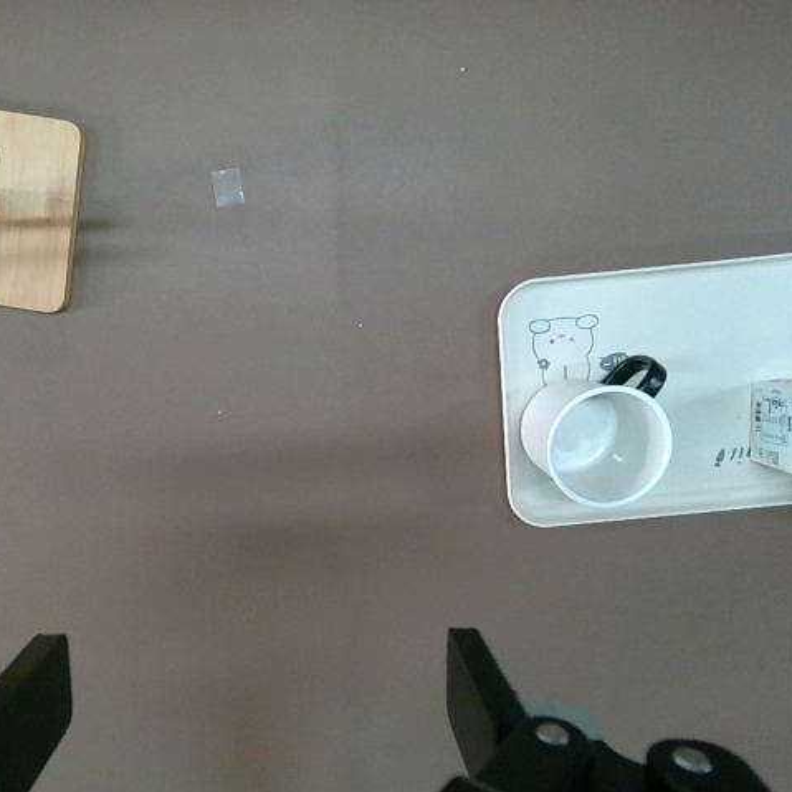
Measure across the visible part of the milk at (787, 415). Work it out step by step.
True size ≈ 7.7 cm
Opposite edges: (787, 379), (787, 472)
Size in pixels = 472 − 379 = 93 px
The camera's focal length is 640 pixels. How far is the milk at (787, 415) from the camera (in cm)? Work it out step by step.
Depth = focal length × true size / size in pixels = 640 × 7.7 / 93 = 53.0 cm
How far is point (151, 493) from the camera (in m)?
0.583
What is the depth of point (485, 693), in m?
0.119
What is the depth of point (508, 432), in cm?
56.6
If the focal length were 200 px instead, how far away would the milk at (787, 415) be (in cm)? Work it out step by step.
Depth = focal length × true size / size in pixels = 200 × 7.7 / 93 = 16.6 cm
